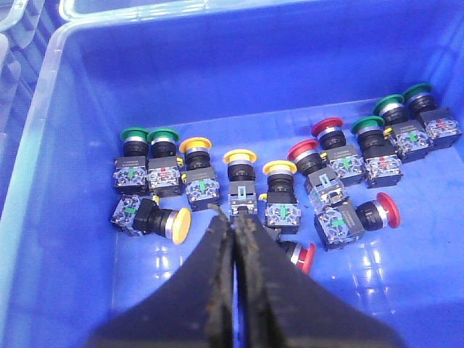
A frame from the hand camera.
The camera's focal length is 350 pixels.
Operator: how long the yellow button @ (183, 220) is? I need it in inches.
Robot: 1.4 inches.
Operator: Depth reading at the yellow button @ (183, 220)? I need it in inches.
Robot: 14.3 inches.
